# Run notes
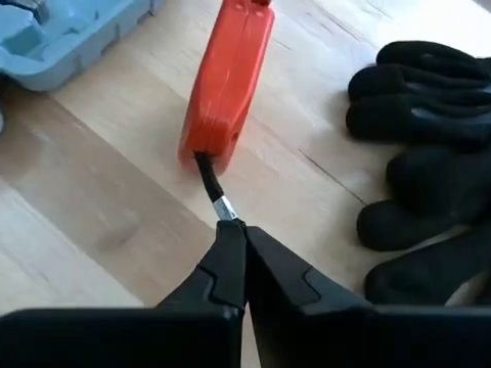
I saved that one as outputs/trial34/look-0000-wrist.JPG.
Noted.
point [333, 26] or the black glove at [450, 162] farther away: point [333, 26]
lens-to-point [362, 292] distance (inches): 6
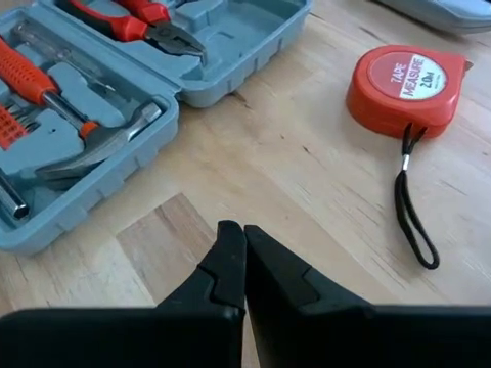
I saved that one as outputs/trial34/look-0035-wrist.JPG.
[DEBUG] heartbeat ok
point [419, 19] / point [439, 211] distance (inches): 6
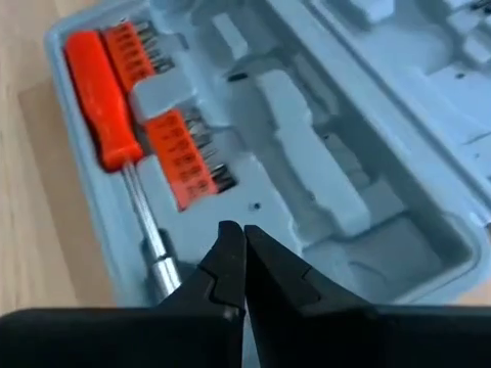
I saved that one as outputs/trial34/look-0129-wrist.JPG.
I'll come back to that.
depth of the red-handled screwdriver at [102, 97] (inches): 6
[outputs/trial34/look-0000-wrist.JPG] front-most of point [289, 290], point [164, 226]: point [289, 290]
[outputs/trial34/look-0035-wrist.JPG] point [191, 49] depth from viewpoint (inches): 9
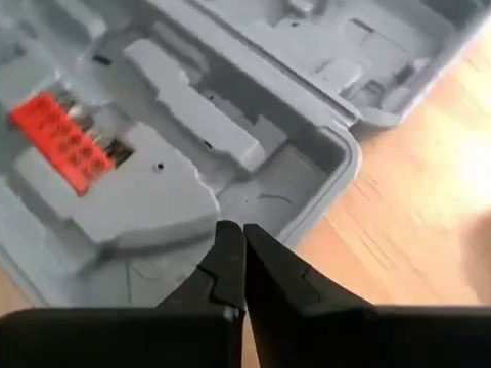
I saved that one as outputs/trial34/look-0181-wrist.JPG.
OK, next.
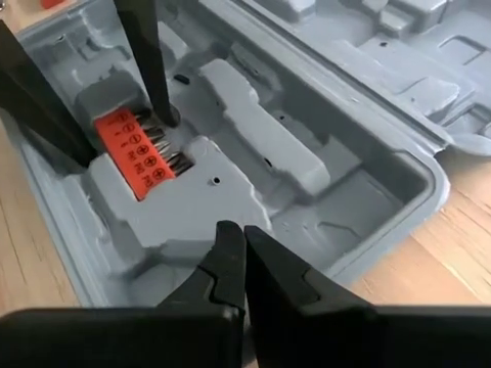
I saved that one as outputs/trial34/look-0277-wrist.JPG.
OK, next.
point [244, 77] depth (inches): 6
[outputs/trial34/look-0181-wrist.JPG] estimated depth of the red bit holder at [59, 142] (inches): 5
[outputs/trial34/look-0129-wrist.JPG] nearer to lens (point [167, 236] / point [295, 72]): point [167, 236]
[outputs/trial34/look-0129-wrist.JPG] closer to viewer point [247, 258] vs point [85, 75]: point [247, 258]
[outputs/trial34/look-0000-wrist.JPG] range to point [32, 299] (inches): 5
